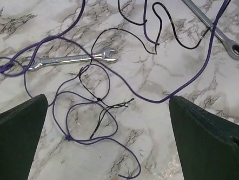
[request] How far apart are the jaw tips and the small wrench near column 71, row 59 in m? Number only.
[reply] 0.205
